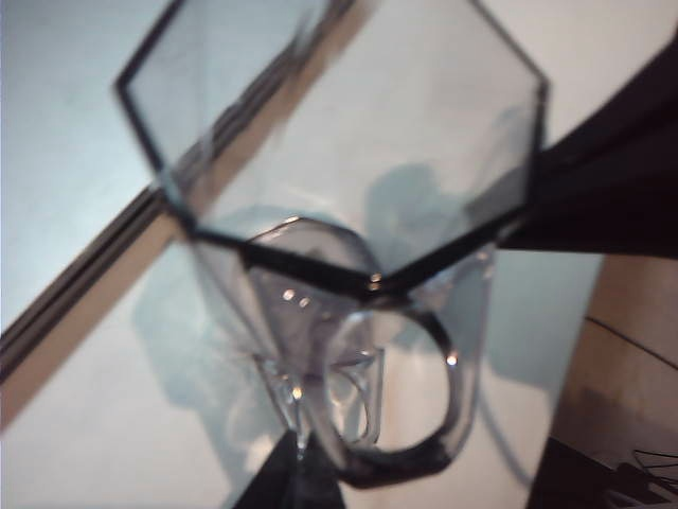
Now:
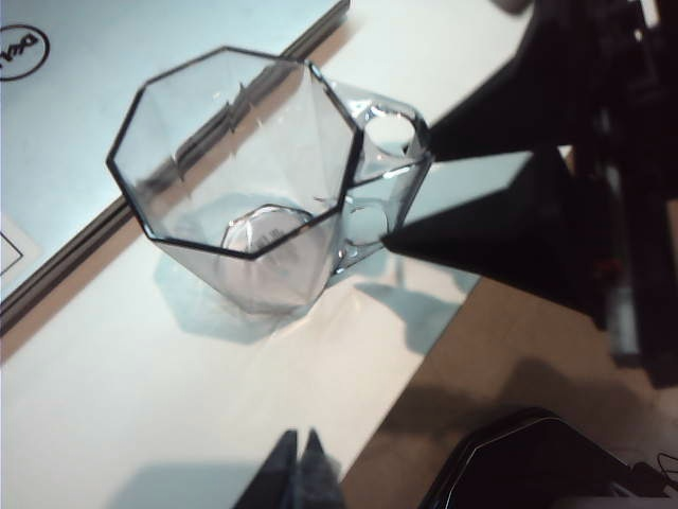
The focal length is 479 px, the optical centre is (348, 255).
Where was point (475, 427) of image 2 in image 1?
hidden
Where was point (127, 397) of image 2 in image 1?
out of view
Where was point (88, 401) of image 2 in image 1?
out of view
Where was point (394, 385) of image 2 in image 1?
[533, 441]
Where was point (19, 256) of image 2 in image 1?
out of view
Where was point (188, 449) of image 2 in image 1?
out of view
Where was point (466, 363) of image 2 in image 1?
hidden
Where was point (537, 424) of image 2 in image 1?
hidden
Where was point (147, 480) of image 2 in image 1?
out of view
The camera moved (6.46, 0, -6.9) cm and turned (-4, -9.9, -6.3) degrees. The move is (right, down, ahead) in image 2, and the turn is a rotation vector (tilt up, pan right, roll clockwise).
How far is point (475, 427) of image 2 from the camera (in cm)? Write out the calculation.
Same point in image 1: hidden, so can't triangulate
Depth by eye ~ 90.7 cm
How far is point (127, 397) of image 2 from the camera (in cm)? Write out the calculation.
Same point in image 1: out of view, so can't triangulate
Depth by eye ~ 22.4 cm
